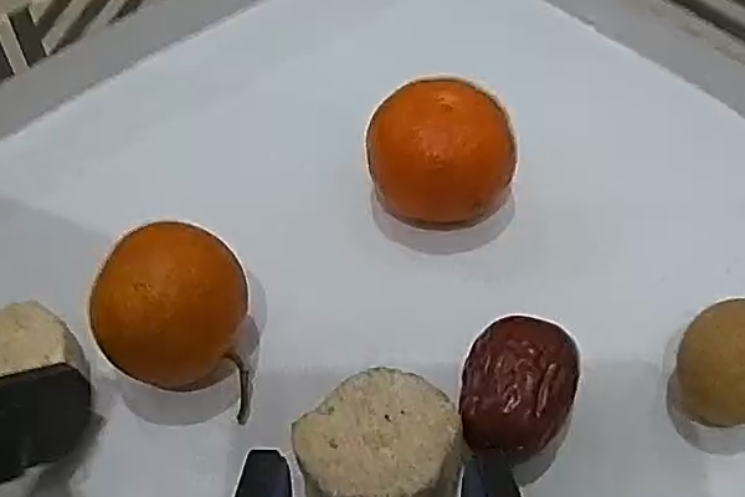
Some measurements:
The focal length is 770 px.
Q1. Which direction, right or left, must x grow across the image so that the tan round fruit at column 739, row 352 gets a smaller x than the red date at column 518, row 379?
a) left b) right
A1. a

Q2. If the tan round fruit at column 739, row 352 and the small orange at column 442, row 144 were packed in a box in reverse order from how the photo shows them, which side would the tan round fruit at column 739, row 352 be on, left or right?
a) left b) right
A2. a

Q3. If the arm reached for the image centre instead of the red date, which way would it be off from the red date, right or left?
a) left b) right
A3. a

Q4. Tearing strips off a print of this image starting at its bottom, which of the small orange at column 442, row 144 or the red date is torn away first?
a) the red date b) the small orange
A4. a

